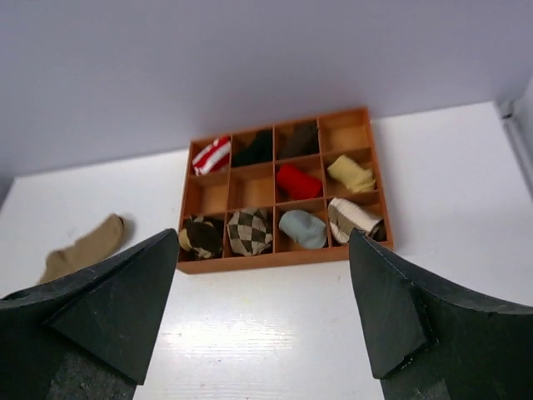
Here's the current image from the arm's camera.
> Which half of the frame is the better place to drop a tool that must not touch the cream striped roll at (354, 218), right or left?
left
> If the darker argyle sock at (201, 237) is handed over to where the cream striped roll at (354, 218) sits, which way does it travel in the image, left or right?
right
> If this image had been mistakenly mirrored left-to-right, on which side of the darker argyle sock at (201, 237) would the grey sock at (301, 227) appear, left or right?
left
